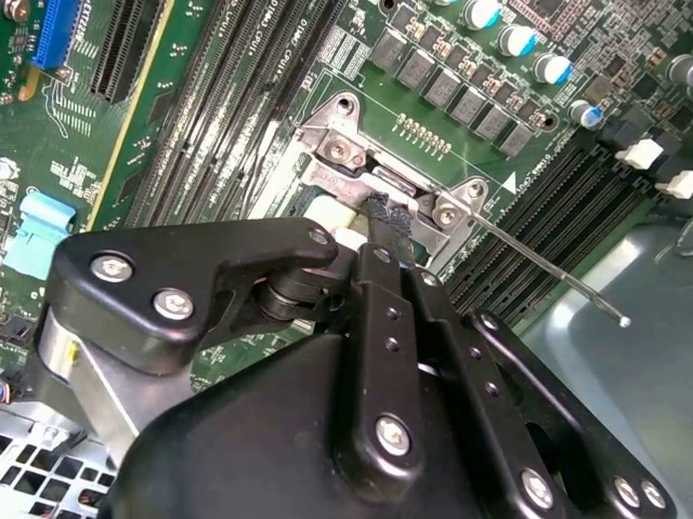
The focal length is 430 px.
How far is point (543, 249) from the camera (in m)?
0.166
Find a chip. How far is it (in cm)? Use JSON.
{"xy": [419, 64], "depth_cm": 12.8}
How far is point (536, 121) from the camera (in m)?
0.144
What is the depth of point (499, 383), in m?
0.088
